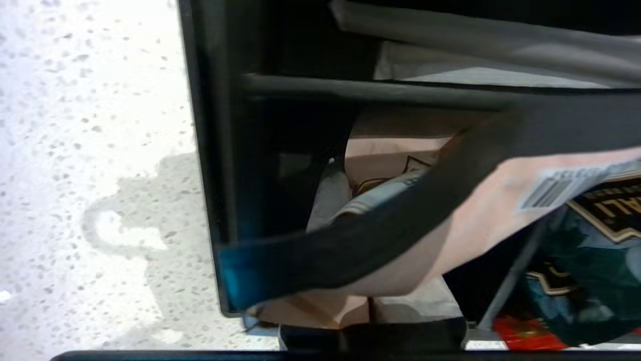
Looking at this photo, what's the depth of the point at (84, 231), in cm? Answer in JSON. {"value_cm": 17.9}
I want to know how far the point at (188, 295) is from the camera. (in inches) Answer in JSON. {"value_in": 7.7}
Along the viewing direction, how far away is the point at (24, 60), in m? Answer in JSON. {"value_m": 0.153}
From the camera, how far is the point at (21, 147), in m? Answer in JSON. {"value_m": 0.163}
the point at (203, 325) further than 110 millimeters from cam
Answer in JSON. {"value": true}
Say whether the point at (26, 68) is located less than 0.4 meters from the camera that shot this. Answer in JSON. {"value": true}
